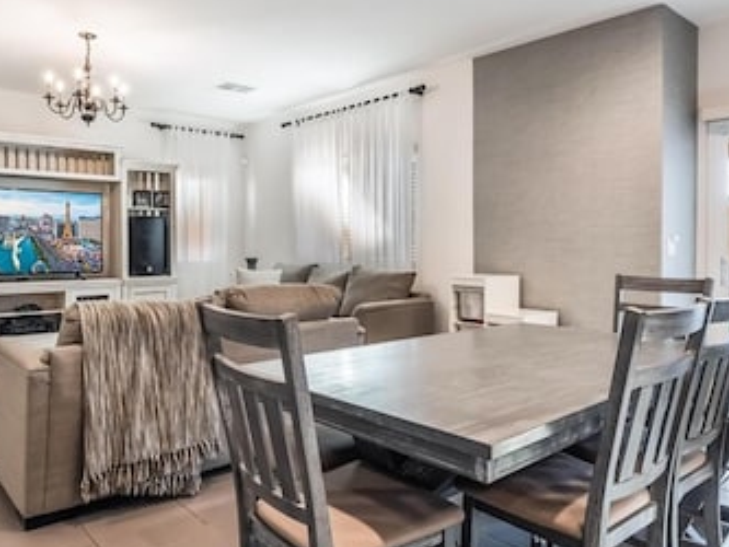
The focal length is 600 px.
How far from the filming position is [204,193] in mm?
6908

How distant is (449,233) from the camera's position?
5024 mm

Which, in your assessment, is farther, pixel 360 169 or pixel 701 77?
pixel 360 169

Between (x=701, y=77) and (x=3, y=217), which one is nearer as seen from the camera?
(x=701, y=77)

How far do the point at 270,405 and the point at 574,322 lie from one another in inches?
129

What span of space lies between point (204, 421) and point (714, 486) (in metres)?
2.03

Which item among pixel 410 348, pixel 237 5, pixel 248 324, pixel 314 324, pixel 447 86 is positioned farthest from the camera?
pixel 447 86

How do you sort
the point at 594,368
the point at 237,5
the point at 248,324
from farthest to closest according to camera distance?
the point at 237,5
the point at 594,368
the point at 248,324

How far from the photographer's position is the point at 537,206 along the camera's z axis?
4324mm

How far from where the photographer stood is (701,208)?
399 cm

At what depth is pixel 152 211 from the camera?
20.9 feet

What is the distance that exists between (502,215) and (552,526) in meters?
3.28

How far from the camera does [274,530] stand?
1461 mm

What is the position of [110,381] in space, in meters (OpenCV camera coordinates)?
(-1.04, 0.44, 2.46)

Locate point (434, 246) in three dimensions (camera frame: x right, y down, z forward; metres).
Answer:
(0.61, -0.24, 5.15)

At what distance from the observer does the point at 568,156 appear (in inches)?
162

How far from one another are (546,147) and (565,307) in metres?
1.15

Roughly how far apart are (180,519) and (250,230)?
5.11m

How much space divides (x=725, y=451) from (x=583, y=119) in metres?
2.63

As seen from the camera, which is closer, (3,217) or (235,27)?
(235,27)

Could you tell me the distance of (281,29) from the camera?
163 inches

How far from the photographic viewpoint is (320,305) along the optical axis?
307 centimetres

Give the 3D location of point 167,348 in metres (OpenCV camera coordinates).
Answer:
(-0.86, 0.33, 2.60)
